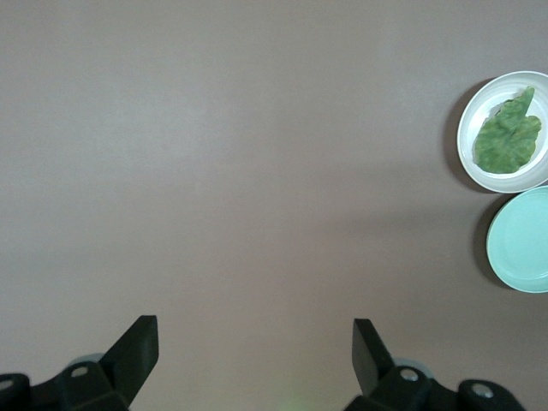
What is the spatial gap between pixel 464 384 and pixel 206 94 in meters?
0.554

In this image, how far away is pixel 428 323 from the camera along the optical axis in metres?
0.641

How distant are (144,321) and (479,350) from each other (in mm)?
724

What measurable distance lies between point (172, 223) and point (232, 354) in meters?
0.286

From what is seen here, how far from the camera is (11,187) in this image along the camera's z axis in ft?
1.947

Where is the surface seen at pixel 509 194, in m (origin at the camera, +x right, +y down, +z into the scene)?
(0.420, -0.026, 0.594)

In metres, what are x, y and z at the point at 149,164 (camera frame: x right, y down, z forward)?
(-0.225, -0.079, 0.586)

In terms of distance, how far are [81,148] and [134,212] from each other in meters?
0.144

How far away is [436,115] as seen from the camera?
0.568 meters

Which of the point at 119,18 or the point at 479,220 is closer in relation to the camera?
the point at 119,18

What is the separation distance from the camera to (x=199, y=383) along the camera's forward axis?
66.8cm

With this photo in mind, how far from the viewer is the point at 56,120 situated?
0.571m

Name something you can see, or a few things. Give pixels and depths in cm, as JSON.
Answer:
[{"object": "leaf", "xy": [509, 138], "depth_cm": 55.9}]

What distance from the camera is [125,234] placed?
0.610m

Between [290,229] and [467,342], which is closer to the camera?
[290,229]

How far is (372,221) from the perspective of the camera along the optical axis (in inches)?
23.78

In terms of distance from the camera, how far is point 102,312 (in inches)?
25.21
